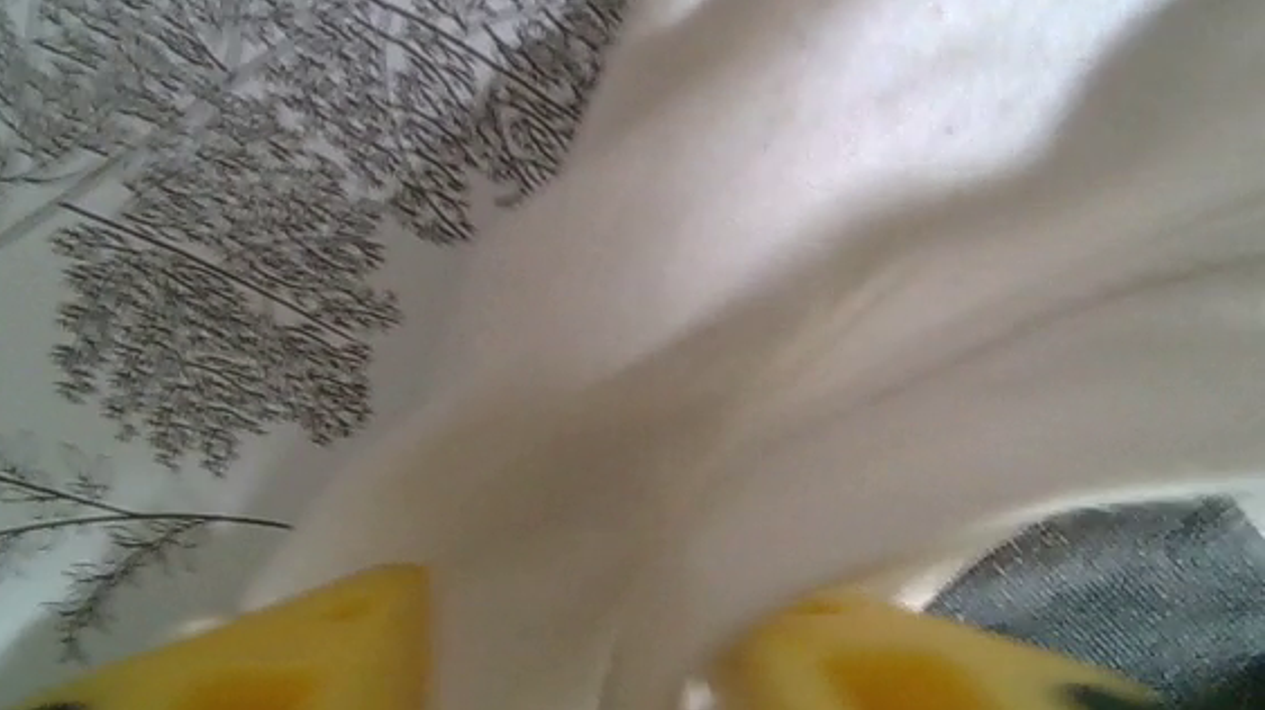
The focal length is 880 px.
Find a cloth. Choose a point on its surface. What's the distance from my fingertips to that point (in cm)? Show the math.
Where the fingertips would meet: pixel (570, 600), depth ≈ 9.4 cm
Cloth: pixel (884, 272), depth ≈ 10.2 cm
Forward = object depth − fingertip depth = 10.2 − 9.4 = 0.8 cm
Right of the fingertips ≈ 3.7 cm
Down from the fingertips ≈ -3.5 cm
Distance = √(forward² + right² + down²) = √(0.8² + 3.7² + (-3.5)²) = 5.2 cm
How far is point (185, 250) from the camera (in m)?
0.12
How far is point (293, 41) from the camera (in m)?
0.11
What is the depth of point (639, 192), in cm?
10.9
